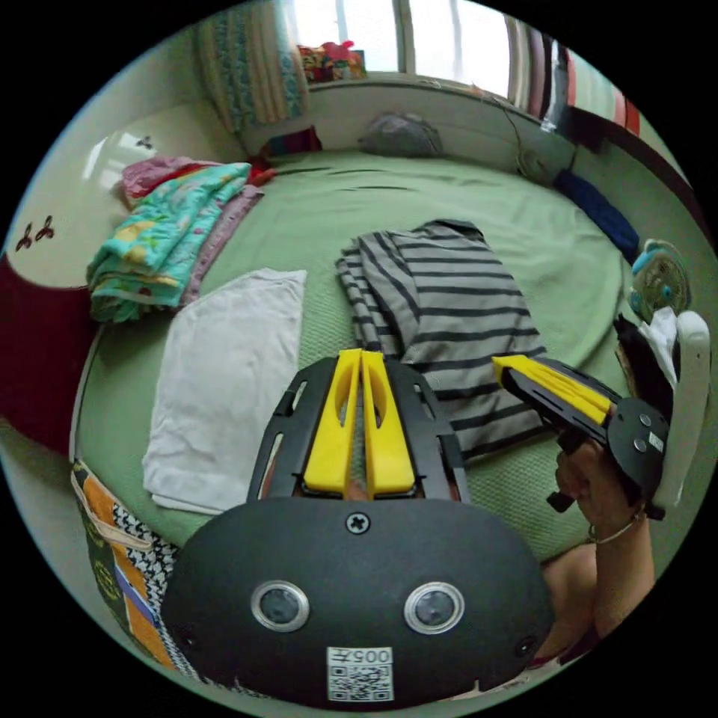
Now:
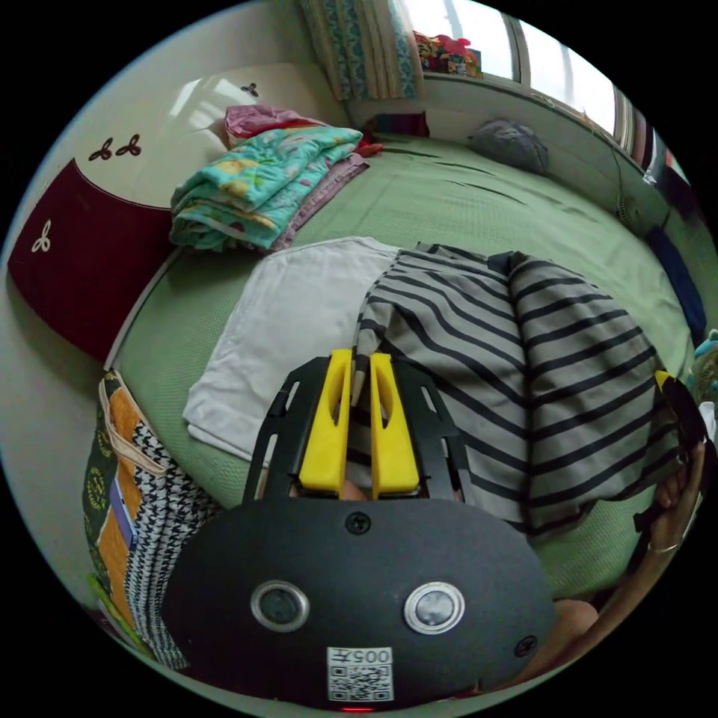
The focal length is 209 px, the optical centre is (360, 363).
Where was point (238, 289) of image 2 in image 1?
[160, 352]
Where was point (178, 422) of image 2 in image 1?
[143, 495]
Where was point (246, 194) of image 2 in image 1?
[145, 260]
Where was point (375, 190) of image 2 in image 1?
[269, 218]
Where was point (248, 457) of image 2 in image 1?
[209, 511]
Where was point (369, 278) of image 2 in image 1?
[270, 310]
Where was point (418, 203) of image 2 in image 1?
[310, 221]
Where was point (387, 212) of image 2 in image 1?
[281, 238]
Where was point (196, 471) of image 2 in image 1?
[176, 537]
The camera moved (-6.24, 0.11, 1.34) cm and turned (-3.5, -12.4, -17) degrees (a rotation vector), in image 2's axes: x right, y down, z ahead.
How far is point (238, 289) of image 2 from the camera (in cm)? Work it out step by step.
Match in image 1: (160, 352)
Lens distortion: too large to triangulate
Estimated depth: about 38.4 cm
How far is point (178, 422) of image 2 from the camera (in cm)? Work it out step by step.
Match in image 1: (143, 495)
Lens distortion: too large to triangulate
Estimated depth: about 28.5 cm
